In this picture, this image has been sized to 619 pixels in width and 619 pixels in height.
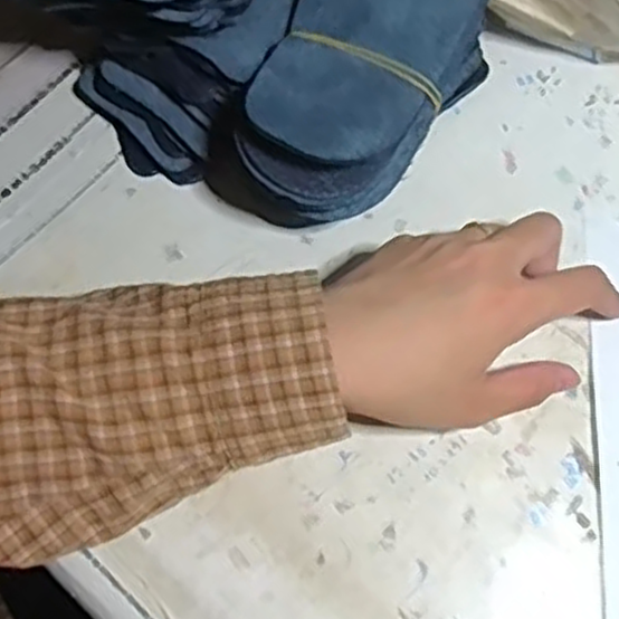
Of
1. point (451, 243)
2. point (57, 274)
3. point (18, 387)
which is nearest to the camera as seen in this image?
point (18, 387)

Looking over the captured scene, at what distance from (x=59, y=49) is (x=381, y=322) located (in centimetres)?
24.2

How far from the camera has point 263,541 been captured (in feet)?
1.13

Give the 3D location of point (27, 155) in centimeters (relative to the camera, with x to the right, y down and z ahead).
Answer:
(-14.1, -7.7, 40.6)

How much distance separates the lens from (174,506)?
0.35m

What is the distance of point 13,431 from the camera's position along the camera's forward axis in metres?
0.31

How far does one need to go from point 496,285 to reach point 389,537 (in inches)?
4.28

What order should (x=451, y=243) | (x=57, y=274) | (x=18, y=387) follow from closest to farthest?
(x=18, y=387) → (x=451, y=243) → (x=57, y=274)

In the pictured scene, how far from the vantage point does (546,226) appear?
355 mm

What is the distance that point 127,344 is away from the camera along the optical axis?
0.31 m

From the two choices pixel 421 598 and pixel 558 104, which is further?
pixel 558 104

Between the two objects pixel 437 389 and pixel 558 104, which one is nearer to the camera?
pixel 437 389

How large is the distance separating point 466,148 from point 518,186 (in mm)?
32

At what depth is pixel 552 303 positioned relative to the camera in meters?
0.33

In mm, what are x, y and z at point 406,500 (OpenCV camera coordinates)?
(39, 75, 350)

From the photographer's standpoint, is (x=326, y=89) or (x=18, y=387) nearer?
(x=18, y=387)

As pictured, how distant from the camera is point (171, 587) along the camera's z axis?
33.8 cm

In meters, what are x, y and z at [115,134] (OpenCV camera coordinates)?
(-0.098, -0.089, 0.412)

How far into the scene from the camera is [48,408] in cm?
30.5

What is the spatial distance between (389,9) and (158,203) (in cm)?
14.3

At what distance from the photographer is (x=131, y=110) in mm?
397

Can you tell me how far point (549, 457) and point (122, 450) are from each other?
0.17 metres

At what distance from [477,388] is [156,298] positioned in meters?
0.13
